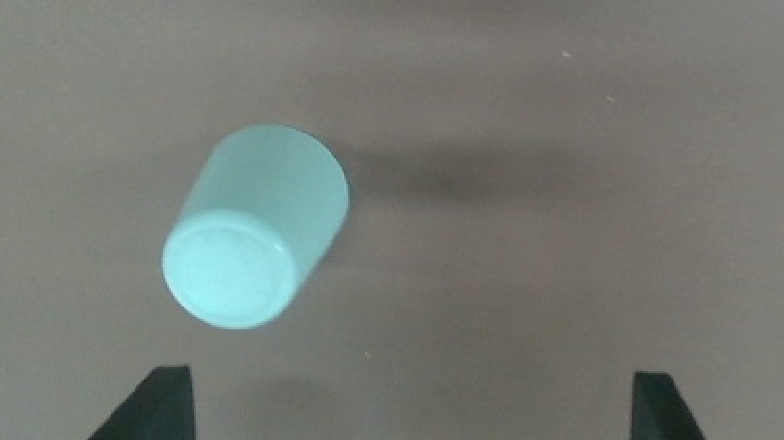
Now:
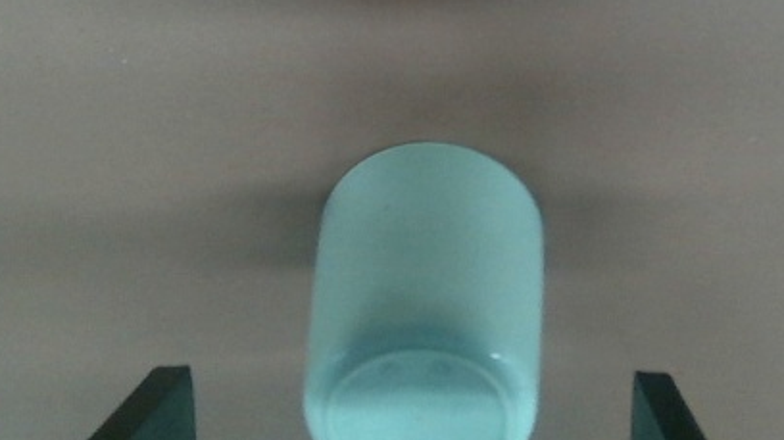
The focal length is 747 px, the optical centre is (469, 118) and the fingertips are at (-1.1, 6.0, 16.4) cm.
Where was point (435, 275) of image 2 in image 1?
[258, 193]
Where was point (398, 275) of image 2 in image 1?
[242, 185]
